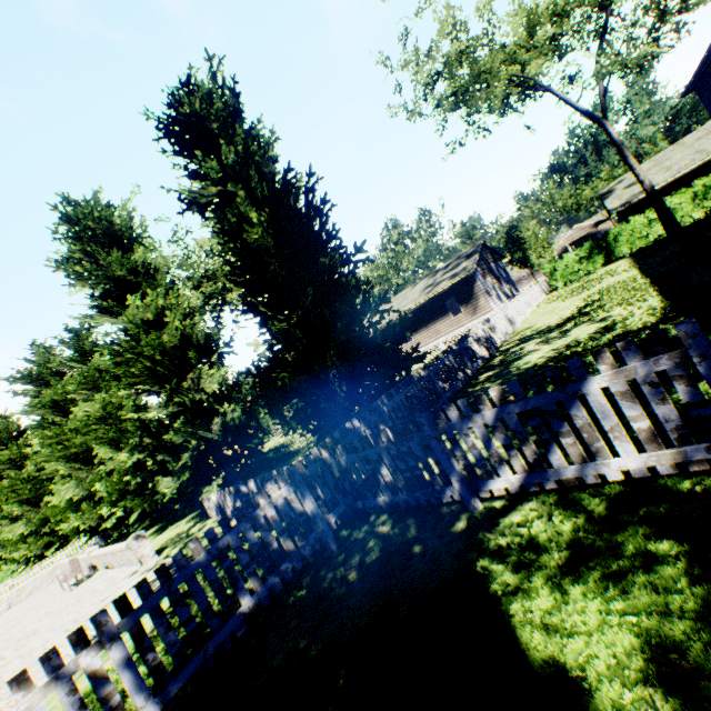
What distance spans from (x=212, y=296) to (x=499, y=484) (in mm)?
35246

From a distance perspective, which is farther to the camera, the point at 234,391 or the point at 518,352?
the point at 234,391

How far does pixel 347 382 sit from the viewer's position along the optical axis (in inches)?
345

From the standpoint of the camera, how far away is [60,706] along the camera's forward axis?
214 inches

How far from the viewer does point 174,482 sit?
1270 centimetres

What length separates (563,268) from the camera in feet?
81.2

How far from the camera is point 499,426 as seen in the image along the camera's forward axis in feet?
13.0

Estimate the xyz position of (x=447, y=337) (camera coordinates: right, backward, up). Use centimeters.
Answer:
(756, -2933, 151)

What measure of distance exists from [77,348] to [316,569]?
17441 mm

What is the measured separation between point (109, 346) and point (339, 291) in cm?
833

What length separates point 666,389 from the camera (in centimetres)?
479

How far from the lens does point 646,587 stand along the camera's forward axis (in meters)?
2.44

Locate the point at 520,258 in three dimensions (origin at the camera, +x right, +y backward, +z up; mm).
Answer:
(16706, -36000, 9844)

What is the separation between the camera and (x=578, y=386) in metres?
3.31

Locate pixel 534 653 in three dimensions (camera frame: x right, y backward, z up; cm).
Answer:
(121, -239, -201)

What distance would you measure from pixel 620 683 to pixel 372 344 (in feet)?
26.3

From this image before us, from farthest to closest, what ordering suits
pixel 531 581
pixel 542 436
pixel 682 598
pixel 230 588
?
pixel 230 588, pixel 542 436, pixel 531 581, pixel 682 598

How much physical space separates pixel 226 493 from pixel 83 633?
7.34 m

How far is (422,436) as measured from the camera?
183 inches

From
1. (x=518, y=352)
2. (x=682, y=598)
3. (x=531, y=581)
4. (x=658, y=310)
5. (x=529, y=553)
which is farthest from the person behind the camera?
(x=518, y=352)

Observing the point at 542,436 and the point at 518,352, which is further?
the point at 518,352

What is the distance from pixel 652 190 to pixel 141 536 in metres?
28.4

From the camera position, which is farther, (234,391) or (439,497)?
(234,391)
